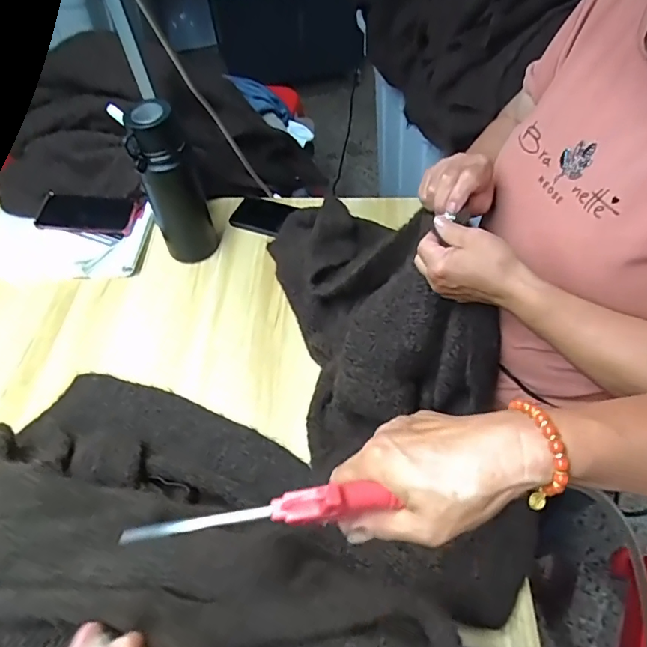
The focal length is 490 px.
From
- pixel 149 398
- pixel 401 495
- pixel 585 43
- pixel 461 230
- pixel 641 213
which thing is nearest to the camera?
pixel 401 495

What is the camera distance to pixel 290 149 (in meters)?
1.003

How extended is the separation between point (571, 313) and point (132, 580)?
1.321 feet

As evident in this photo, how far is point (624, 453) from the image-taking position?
0.889ft

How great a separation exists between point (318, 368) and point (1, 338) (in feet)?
1.530

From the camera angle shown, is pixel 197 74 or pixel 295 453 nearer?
pixel 295 453

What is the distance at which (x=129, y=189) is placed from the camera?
2.776 feet

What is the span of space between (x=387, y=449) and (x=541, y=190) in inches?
12.72

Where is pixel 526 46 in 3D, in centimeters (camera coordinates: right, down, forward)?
(28.6, -39.1, 68.7)

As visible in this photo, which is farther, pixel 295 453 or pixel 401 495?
pixel 295 453

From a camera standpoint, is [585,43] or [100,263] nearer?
[585,43]

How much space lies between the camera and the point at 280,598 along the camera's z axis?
1.240ft

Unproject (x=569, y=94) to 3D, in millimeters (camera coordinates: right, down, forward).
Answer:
(243, -226, 481)

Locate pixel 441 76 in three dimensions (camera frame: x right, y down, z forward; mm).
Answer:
(182, -383, 754)

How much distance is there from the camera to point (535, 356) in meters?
0.511

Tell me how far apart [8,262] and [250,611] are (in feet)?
2.319

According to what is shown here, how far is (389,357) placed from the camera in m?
0.536

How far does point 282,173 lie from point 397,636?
33.05 inches

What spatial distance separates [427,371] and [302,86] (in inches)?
88.56

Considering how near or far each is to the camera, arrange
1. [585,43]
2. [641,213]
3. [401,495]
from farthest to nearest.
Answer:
[585,43]
[641,213]
[401,495]

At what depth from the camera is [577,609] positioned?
110.8 cm

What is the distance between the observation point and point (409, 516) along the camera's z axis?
289mm

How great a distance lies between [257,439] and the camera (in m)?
0.618
